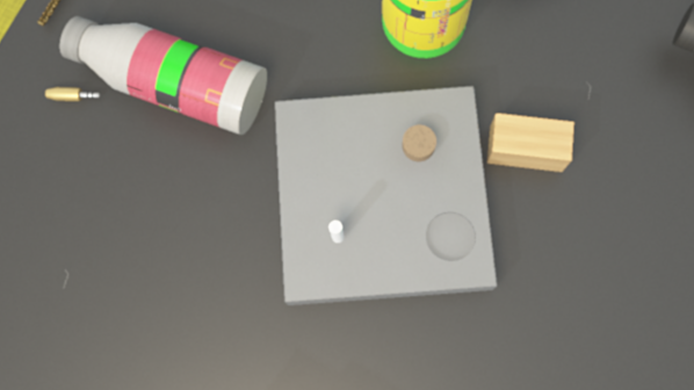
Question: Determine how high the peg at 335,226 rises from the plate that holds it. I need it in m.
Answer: 0.035

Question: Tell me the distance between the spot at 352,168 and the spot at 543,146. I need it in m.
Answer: 0.126

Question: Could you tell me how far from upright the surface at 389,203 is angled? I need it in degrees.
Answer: 90

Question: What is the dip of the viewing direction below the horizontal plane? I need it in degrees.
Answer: 77

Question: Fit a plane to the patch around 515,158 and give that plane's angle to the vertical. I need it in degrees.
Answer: 2

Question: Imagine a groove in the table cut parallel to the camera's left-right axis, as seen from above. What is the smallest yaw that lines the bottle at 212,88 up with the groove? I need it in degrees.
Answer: 21

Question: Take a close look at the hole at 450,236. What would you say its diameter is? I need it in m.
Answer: 0.032

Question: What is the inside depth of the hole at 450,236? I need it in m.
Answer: 0.003

